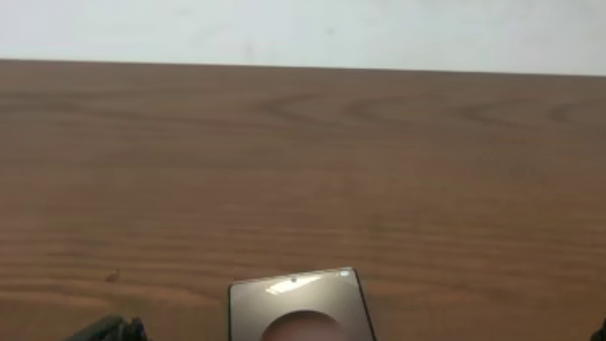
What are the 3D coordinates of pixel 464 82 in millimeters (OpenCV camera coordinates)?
(180, -97, 582)

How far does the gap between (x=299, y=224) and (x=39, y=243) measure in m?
0.166

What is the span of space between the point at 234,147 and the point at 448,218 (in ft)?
0.621

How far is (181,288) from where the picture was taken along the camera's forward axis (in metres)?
0.335

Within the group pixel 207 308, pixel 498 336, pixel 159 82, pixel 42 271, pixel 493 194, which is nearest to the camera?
pixel 498 336

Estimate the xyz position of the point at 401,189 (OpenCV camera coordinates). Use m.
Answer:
(0.077, 0.015, 0.416)

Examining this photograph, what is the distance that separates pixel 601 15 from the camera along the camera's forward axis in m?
0.571

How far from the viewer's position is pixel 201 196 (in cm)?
41.2

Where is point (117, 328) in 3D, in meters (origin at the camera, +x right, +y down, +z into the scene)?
(-0.031, 0.027, 0.097)

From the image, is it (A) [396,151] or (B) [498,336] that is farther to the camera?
(A) [396,151]

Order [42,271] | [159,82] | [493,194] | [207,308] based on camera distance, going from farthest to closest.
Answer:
[159,82]
[493,194]
[42,271]
[207,308]

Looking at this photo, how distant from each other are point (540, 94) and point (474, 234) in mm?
266

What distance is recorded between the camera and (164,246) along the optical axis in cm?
36.7

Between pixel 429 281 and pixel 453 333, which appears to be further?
pixel 429 281

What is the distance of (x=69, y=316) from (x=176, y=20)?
0.360m

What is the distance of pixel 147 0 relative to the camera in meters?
0.577

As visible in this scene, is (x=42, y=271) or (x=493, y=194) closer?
(x=42, y=271)

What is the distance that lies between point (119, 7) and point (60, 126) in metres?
0.156

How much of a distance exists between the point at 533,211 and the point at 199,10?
0.392 m

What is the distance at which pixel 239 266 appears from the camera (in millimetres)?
349

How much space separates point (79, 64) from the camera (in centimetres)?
60.9

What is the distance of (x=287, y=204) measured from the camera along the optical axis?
0.401 meters

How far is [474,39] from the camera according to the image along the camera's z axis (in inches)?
23.19
